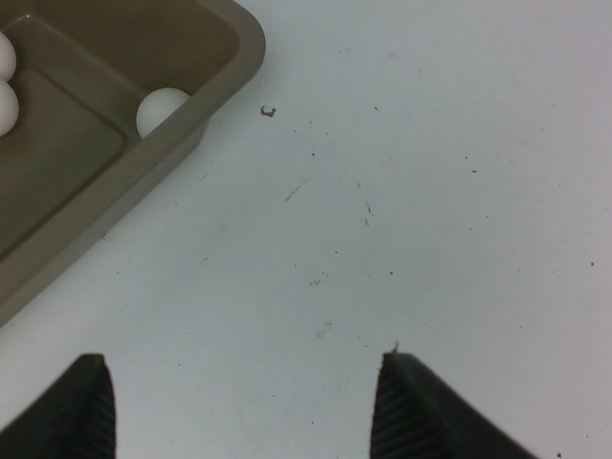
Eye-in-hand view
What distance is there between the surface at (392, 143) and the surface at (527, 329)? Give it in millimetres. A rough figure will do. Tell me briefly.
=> Close to 146 millimetres.
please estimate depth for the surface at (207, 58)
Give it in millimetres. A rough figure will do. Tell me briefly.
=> About 428 millimetres.
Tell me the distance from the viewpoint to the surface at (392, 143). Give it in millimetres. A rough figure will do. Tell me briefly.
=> 490 millimetres or so.
